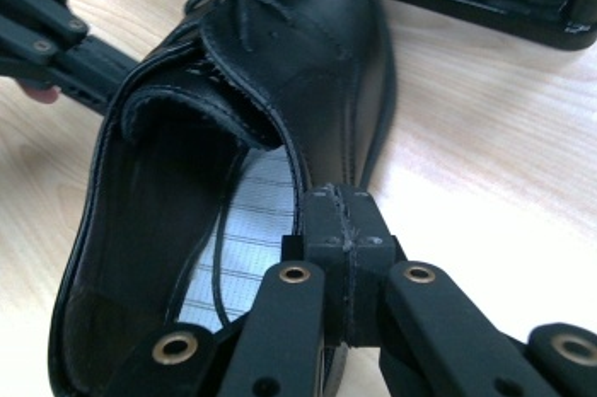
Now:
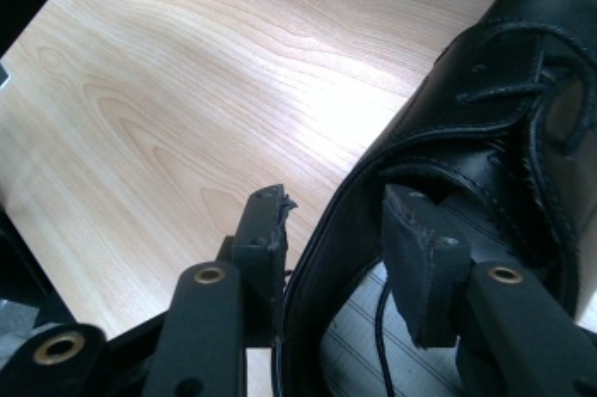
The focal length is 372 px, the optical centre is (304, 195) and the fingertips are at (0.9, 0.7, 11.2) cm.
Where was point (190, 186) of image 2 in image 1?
[48, 183]
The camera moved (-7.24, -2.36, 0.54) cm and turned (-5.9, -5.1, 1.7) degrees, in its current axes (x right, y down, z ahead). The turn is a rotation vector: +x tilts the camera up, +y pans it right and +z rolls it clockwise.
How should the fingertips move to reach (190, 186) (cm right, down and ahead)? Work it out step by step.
Match in image 1: (48, 183)
Lens distortion: small
Without the rotation = (48, 183) rotated by (5.9, 5.1, -1.7) degrees = (92, 153)
Parallax in x = 92 - 190 = -98 px
Pixels from centre = 92 - 304 = -212 px
Depth = (focal length × move right - pixels from centre × move ahead) / parallax = (372 × (-7.24) - (-212) × 0.54) / (-98) = (-2693.28 - (-114.48)) / (-98) = -2578.8 / (-98) = 26.3 cm
Right of the camera = (x - centre x) × depth / focal length = (190 - 304) × 26.3 / 372 = -8.1 cm
Down from the camera = (y - centre y) × depth / focal length = (186 - 195) × 26.3 / 372 = -0.6 cm
From the fingertips = (right, down, depth) - fingertips = (-8.1, -0.6, 26.3) - (0.9, 0.7, 11.2) = (-9.0, -1.3, 15.1) cm
Between the fingers? no
